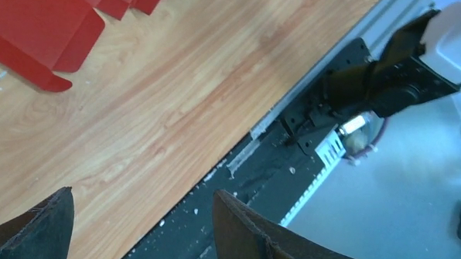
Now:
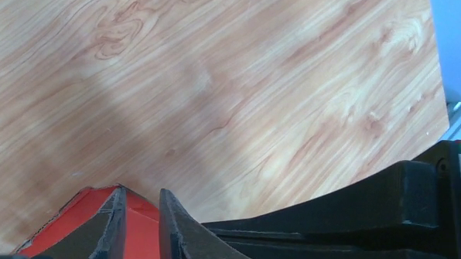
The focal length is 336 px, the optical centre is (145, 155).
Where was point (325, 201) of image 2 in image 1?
moved
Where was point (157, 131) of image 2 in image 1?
out of view
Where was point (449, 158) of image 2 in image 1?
moved
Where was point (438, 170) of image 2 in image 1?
moved
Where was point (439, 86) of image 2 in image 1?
out of view
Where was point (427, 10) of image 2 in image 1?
out of view
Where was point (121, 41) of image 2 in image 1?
out of view
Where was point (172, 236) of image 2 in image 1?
on the gripper
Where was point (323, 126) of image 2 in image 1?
out of view
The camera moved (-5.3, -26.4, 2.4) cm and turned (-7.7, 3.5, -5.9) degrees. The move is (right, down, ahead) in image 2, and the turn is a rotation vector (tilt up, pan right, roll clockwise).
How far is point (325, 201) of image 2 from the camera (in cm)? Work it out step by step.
Match in image 1: it moved, so can't triangulate
Estimated depth: about 13.9 cm
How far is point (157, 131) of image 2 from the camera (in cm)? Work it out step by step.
Match in image 1: out of view, so can't triangulate
Estimated depth: about 27.4 cm
